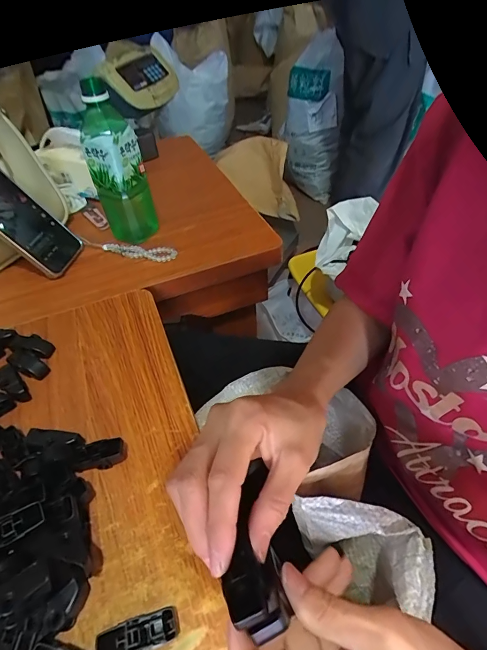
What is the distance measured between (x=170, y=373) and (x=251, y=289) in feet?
0.785

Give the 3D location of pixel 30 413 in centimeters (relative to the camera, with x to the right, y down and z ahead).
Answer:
(-20.6, 8.5, 35.5)

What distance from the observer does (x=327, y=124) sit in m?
1.467

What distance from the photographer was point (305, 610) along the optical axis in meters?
0.176

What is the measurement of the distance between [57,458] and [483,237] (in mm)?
343

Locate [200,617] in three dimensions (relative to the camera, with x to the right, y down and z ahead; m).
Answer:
(-0.029, 0.195, 0.244)

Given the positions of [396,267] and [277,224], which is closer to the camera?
[396,267]

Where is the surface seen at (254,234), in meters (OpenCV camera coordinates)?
(0.017, -0.134, 0.542)

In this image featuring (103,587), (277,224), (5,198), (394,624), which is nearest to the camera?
(394,624)

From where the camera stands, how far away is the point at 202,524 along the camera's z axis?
0.192m

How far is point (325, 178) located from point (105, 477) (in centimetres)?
156.5

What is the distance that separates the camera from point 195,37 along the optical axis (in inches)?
62.83

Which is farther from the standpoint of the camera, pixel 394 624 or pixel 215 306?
pixel 215 306

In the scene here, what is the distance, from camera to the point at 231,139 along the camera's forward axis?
6.697ft

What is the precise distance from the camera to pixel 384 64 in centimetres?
91.7

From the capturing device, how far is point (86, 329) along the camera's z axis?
427 millimetres

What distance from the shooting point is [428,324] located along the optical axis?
0.258m

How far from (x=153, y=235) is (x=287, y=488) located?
1.436ft

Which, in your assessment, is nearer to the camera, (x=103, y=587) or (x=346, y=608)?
(x=346, y=608)

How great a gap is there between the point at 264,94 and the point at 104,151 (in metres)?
2.105

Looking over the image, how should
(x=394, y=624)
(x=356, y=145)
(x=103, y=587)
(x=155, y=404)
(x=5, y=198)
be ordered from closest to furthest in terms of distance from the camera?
(x=394, y=624)
(x=103, y=587)
(x=155, y=404)
(x=5, y=198)
(x=356, y=145)

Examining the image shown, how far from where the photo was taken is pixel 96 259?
52.5 cm
